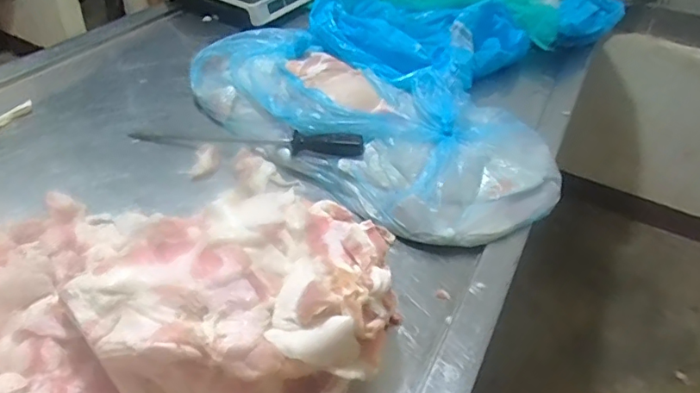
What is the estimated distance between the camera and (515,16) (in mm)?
1256

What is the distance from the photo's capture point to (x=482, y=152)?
0.842 metres

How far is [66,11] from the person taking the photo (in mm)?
2235

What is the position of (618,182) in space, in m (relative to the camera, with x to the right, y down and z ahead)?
(1.001, -0.053, 1.926)

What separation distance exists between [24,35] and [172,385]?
2323 millimetres

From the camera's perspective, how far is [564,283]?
1.704 m

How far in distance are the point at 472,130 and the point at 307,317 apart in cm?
48.3

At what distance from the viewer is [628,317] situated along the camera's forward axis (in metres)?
1.666

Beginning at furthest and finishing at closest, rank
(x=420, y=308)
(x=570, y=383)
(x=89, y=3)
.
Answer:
(x=89, y=3), (x=570, y=383), (x=420, y=308)

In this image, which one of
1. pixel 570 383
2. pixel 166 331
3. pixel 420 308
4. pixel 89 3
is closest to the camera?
pixel 166 331

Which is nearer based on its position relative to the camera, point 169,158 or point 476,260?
point 476,260

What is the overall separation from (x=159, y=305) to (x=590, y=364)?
141.1 cm

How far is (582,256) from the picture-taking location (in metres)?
1.786

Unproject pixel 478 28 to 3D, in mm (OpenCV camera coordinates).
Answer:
(289, -378, 1159)

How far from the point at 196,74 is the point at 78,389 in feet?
2.084

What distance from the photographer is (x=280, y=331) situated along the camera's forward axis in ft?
1.721

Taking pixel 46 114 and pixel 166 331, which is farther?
pixel 46 114

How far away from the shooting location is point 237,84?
95.8 cm

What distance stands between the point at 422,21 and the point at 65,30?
1.651 m

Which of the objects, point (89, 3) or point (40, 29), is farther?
point (89, 3)

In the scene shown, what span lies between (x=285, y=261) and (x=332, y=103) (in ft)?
1.180

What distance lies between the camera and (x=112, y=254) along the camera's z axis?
57.4 cm

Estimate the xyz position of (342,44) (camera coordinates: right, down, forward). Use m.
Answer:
(-0.014, -0.290, 0.984)
